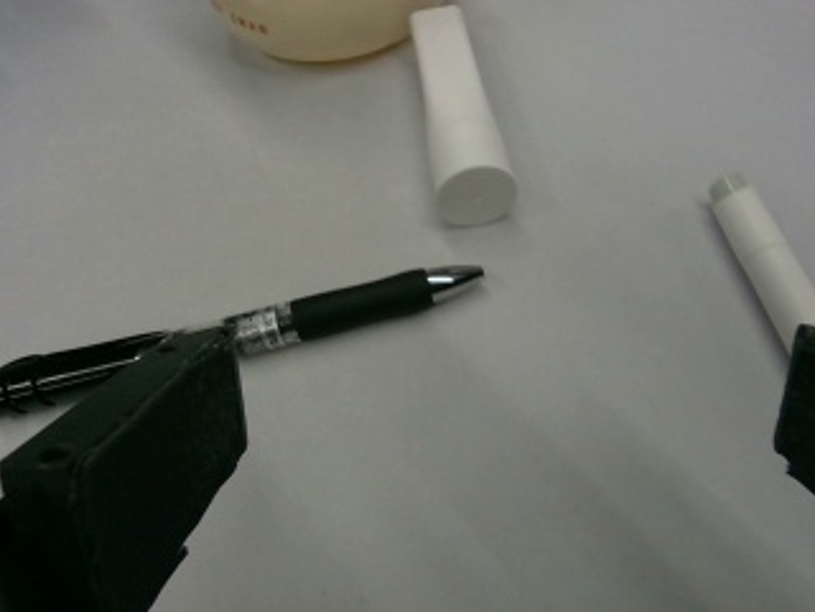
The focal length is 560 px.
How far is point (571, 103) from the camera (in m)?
0.20
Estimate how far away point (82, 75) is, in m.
0.23
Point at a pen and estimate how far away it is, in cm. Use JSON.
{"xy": [31, 378], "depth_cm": 14.7}
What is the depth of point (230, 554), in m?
0.13
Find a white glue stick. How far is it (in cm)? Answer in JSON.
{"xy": [474, 184], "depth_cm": 15.9}
